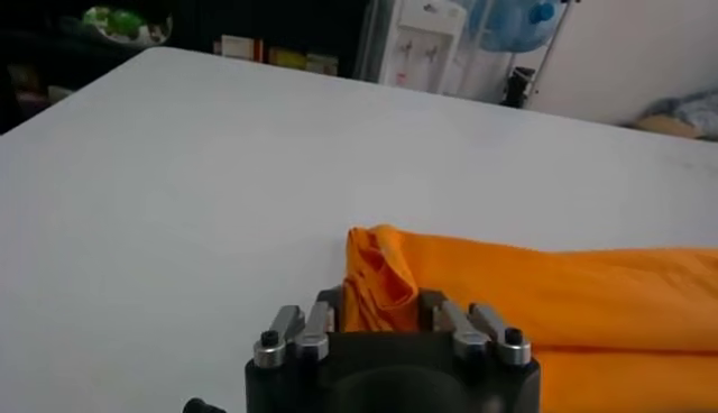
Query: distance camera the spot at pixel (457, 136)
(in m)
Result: 0.497
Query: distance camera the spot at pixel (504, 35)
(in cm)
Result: 147.2
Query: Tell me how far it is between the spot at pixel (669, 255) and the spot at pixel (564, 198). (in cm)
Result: 11.1
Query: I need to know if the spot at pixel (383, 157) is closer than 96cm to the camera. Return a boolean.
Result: True
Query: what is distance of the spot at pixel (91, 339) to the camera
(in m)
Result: 0.181
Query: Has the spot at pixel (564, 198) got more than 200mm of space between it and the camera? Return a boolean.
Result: True
